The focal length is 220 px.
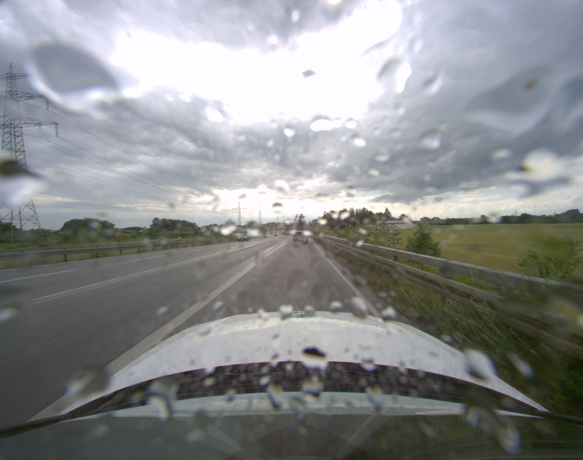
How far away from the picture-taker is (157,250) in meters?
21.9

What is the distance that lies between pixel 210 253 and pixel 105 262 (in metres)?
5.60

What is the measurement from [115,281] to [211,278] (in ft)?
9.60

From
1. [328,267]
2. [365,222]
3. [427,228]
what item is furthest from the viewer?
[365,222]

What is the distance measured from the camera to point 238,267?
30.1 feet

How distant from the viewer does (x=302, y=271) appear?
7927 mm

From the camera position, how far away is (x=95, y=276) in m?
7.79

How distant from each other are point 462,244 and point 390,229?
33419 millimetres

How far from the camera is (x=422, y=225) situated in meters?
21.0

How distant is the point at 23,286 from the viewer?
654 cm

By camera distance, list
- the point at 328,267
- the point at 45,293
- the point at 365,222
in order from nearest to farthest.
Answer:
the point at 45,293 → the point at 328,267 → the point at 365,222

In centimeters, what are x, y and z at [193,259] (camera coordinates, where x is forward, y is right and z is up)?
(1241, -582, -172)

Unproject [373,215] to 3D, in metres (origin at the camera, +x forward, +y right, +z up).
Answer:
(31.21, 11.19, 1.86)

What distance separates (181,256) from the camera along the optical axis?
14169 mm

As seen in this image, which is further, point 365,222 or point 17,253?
point 365,222

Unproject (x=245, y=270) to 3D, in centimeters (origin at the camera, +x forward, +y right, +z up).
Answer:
(844, -195, -158)

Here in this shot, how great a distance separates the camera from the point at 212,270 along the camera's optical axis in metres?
8.54

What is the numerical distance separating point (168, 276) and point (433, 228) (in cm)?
2171

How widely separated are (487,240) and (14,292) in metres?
81.6

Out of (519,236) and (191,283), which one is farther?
(519,236)

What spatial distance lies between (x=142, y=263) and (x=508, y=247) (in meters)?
60.0

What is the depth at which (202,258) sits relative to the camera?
41.4ft

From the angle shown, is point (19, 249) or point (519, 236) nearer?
point (19, 249)
